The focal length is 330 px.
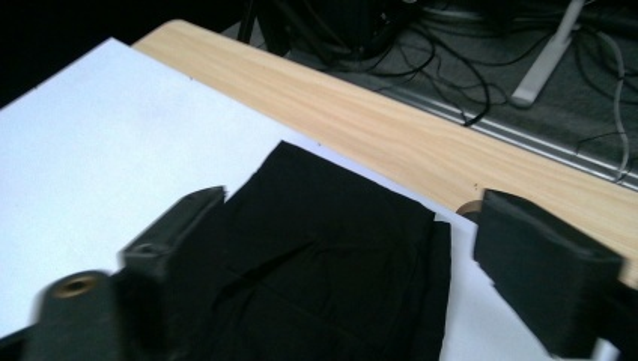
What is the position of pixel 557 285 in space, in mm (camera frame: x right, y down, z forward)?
(49, 22, 67)

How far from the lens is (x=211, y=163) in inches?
11.99

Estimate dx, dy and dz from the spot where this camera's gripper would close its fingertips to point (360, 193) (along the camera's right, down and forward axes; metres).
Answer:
(0.021, 0.003, 0.125)

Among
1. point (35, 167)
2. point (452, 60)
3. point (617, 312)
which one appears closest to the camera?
point (617, 312)

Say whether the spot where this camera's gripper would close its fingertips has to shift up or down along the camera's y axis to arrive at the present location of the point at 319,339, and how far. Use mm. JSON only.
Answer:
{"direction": "down", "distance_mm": 82}

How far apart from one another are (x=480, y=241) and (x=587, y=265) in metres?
0.03

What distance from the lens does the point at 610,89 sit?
1084 mm

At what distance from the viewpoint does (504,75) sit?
47.70 inches

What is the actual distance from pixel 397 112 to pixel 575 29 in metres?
1.42

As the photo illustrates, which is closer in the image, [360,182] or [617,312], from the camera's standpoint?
[617,312]

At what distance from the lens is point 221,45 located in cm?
46.0

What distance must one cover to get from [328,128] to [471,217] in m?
0.16

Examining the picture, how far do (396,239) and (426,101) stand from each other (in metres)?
1.12

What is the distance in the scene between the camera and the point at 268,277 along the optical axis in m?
0.21

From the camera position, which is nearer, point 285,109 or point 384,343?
point 384,343

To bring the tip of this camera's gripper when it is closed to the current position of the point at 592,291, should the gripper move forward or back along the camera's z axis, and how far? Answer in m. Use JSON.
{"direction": "back", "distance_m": 0.050}

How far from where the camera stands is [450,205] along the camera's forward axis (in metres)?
0.26

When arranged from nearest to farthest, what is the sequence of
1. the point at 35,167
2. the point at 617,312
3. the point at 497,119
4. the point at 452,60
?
the point at 617,312, the point at 35,167, the point at 497,119, the point at 452,60

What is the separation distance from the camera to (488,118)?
1.12m

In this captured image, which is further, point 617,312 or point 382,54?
point 382,54

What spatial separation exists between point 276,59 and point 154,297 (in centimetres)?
40.0

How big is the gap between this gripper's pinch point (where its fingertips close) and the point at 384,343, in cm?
10.5

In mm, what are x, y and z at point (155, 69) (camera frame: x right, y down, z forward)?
(-208, -141, 416)

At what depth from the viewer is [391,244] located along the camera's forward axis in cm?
21.5

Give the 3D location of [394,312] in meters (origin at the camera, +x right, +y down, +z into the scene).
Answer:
(0.043, 0.075, 0.185)

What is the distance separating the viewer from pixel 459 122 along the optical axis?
44.67 inches

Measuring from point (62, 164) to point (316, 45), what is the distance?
1222 mm
